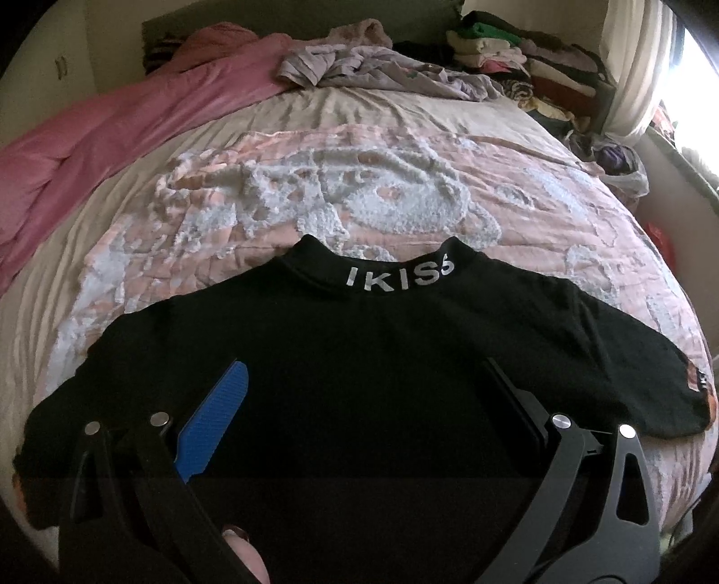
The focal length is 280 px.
The distance from the camera to point 505,368 is 175 mm.
The real-world distance between point 505,368 and point 504,222 is approximately 189 mm.
From where the picture was taken, point 476,366 is about 177 mm away.
In camera coordinates, point 441,430 has a depth of 151 mm.
Measured from the camera, point 504,222 is 289 mm away.
